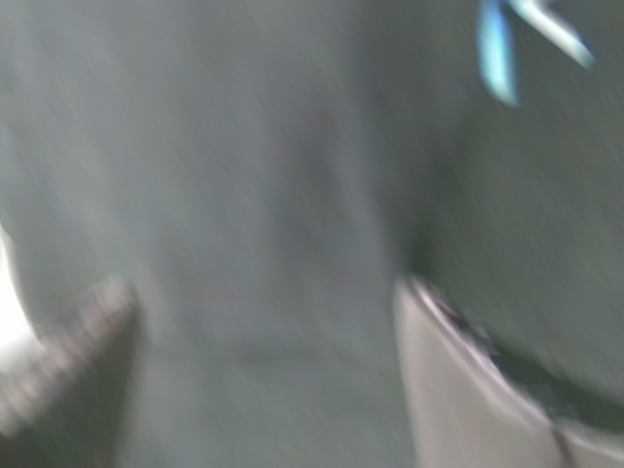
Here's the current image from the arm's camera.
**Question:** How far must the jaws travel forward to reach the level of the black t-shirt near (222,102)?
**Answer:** Around 77 mm forward.

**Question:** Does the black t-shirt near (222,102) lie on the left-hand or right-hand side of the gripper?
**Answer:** Left, that's it.

